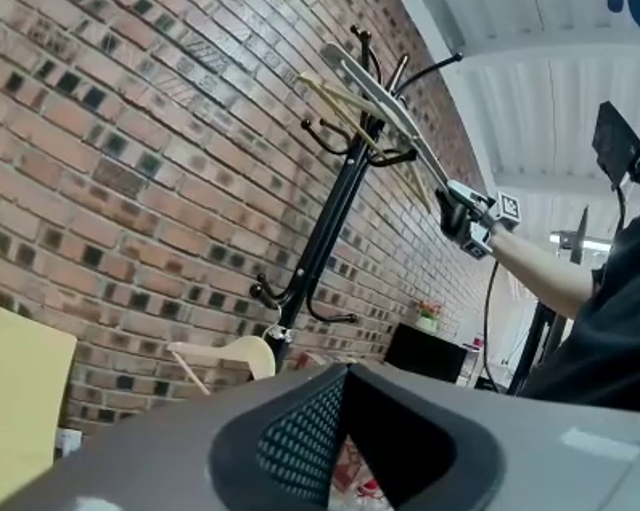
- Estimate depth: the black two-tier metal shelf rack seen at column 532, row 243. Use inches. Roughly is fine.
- There isn't a black two-tier metal shelf rack in this view.
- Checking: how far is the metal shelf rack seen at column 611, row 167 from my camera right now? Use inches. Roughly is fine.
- I can't spot any metal shelf rack.
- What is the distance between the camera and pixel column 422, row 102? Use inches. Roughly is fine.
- Approx. 42 inches
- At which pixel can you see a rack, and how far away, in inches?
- column 330, row 219, 19 inches
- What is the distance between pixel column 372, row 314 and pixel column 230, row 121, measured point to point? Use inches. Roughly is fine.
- Approx. 38 inches
